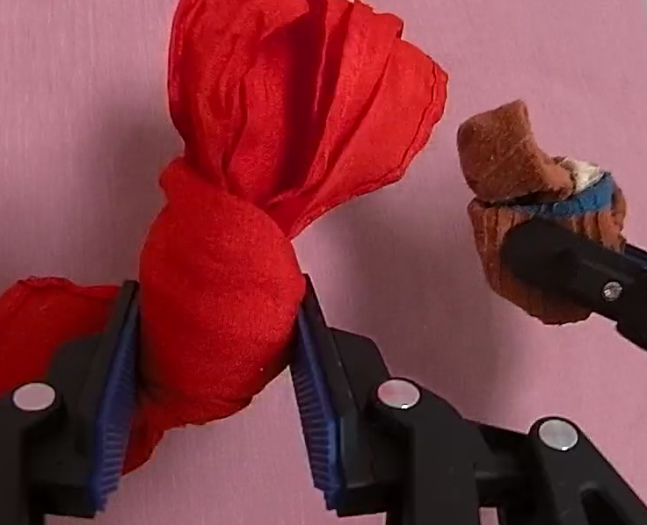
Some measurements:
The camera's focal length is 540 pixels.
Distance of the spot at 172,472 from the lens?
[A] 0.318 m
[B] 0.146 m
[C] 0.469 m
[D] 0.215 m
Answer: D
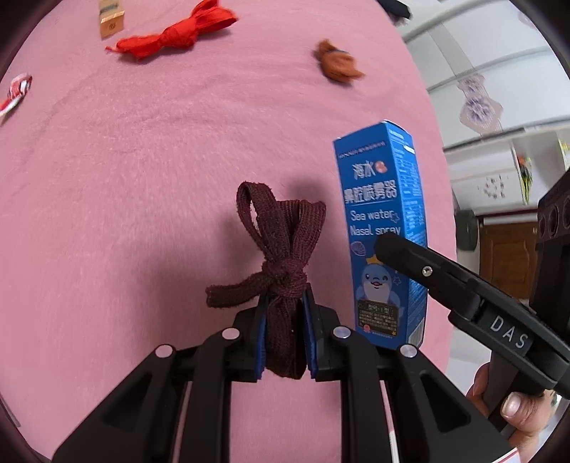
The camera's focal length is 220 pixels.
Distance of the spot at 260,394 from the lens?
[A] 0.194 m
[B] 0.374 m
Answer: A
